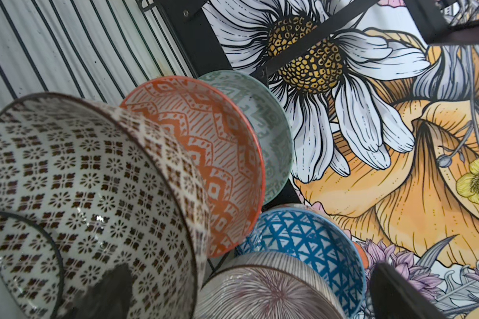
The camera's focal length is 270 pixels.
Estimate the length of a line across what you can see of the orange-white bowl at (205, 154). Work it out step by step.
Physical size ≈ 10.5 cm
Edges: (163, 77), (251, 229)
Size in pixels = √((251 - 163)² + (229 - 77)²) = 176 px
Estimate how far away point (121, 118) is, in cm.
9.8
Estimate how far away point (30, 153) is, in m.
0.133
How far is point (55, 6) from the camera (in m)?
0.208
